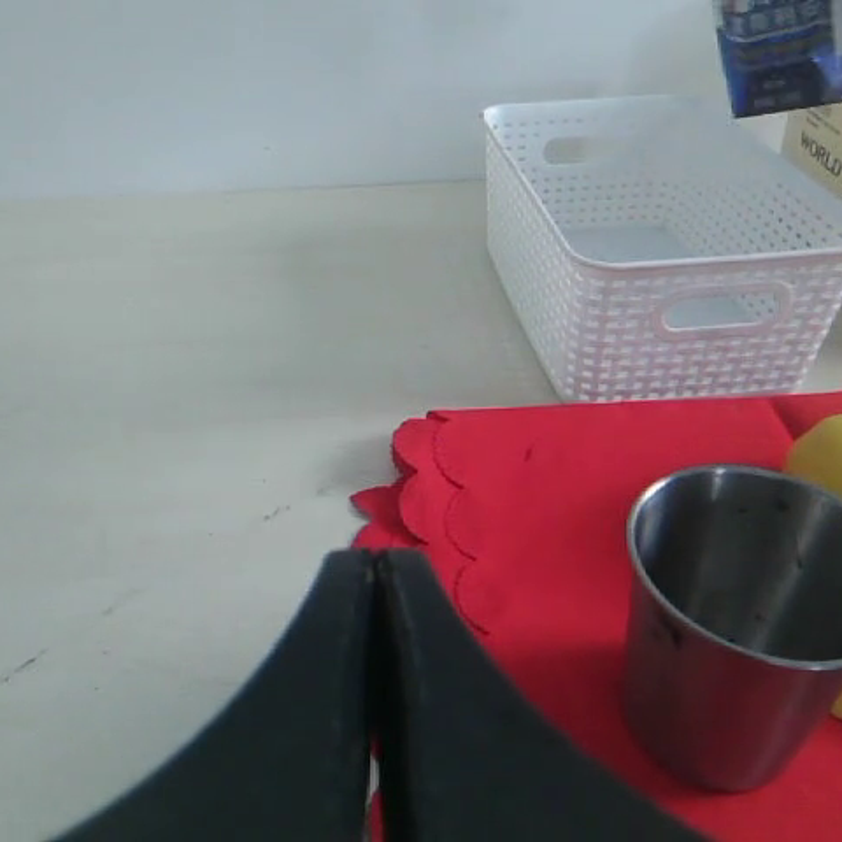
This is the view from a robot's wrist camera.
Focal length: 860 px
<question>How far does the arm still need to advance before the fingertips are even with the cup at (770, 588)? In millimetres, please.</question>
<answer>147</answer>
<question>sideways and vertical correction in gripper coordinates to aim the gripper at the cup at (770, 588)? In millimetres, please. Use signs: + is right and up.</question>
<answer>131, -94</answer>
